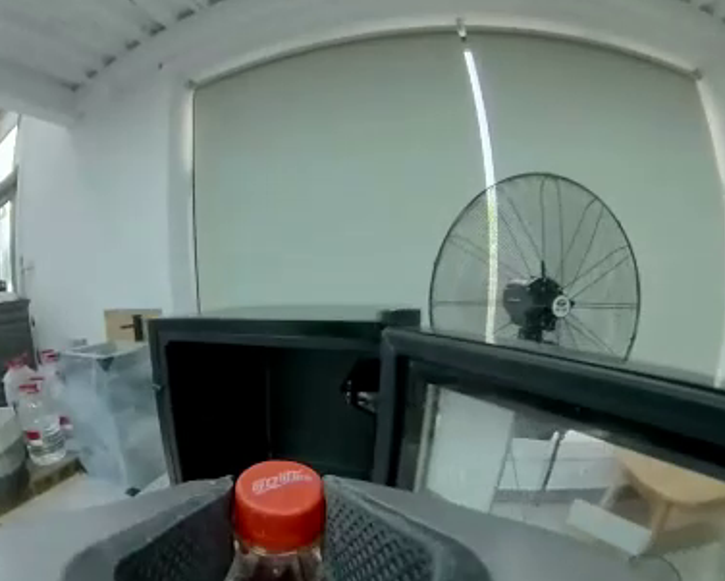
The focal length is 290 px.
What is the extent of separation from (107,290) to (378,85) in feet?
7.153

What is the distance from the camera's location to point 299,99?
1598 mm

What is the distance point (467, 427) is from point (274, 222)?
1.611 meters

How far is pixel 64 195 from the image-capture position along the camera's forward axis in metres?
1.592

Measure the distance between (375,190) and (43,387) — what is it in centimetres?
225.1

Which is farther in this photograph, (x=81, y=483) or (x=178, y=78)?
(x=178, y=78)

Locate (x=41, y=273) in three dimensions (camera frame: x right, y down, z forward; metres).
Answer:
(-2.845, -0.301, 1.657)

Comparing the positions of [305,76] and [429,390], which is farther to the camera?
[305,76]

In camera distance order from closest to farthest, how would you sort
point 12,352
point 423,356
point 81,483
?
1. point 423,356
2. point 81,483
3. point 12,352

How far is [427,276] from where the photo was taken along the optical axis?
1.546m

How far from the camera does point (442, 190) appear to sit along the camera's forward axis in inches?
59.87

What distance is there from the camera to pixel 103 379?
0.977m

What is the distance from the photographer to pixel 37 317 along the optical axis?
65.89 inches

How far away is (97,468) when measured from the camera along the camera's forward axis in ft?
3.318

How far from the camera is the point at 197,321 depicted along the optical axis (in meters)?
0.356

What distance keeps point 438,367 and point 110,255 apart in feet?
7.254

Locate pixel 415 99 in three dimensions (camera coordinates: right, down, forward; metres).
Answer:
(0.325, -1.026, 1.519)

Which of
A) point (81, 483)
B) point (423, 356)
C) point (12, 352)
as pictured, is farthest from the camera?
point (12, 352)

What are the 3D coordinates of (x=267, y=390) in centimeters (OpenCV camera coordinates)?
(-22.2, 23.9, 64.0)

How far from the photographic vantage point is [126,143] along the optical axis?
1.507 metres

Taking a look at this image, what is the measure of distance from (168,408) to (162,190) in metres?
1.646

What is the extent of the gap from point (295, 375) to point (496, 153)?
58.67 inches

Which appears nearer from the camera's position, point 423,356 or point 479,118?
point 423,356
